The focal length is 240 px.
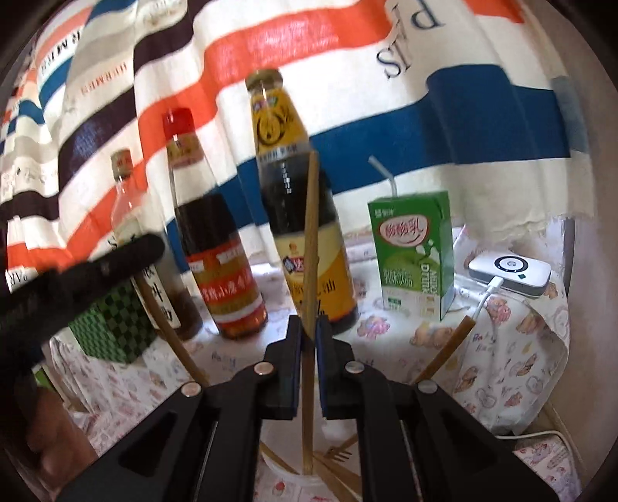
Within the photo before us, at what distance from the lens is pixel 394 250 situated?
0.194 metres

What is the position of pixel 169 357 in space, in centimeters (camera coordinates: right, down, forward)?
(-16.5, 11.6, 23.2)

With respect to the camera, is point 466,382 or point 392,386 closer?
point 392,386

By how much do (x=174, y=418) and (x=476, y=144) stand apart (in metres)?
0.194

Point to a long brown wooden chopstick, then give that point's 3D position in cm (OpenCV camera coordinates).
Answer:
(310,294), at (0.1, 1.6, 11.2)

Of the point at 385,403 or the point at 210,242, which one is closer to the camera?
the point at 385,403

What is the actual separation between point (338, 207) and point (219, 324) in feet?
0.582

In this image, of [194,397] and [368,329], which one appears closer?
[194,397]

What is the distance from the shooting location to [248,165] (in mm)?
202

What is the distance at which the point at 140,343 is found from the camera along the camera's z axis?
246 mm

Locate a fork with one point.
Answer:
(337, 453)

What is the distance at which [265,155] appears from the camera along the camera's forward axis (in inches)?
6.59

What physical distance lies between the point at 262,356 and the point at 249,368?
0.463 feet

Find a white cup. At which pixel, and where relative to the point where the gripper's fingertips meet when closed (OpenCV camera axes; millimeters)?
(288, 453), offset (-16, 118, 14)

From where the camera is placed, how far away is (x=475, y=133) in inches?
3.95

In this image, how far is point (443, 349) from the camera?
4.31 inches

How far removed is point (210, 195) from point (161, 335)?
0.204 meters

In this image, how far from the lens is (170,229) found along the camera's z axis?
24.5 centimetres

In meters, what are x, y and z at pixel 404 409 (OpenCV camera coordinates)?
(0.033, 0.050, 0.064)

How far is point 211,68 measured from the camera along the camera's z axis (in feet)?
0.546
